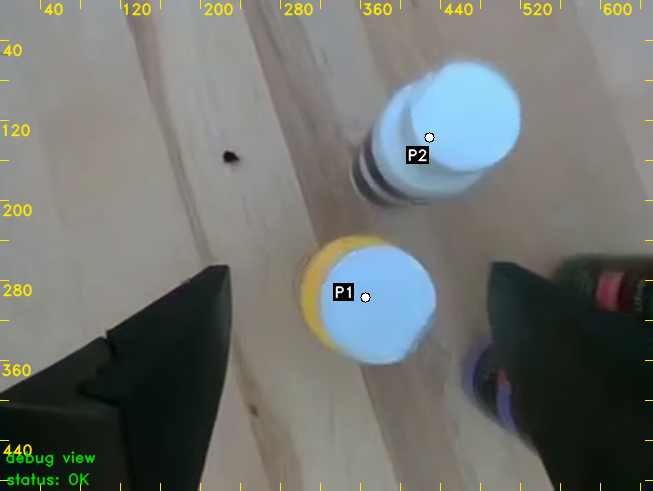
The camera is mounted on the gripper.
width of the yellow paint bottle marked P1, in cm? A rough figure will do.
roughly 3 cm
